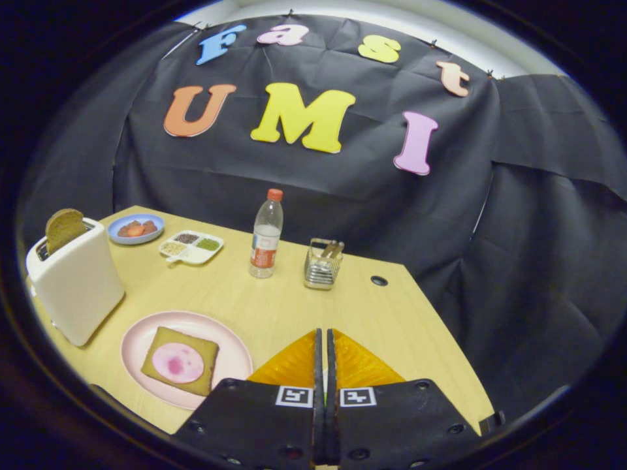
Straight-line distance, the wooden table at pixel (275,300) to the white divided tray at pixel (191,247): 31.1 centimetres.
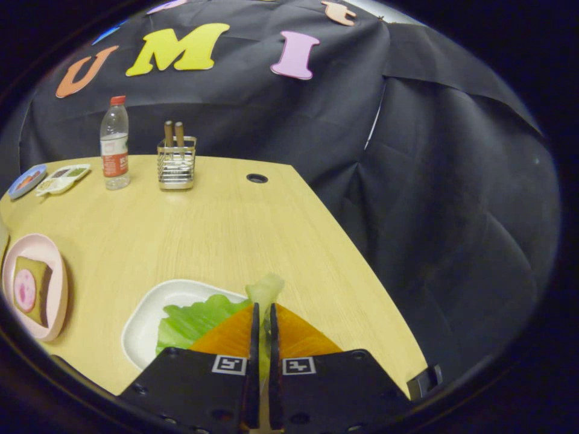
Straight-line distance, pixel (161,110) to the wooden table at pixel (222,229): 61.6 centimetres.
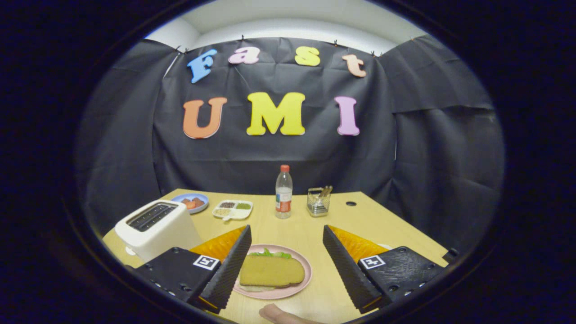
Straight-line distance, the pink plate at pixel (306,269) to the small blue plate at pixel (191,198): 66.8 centimetres.
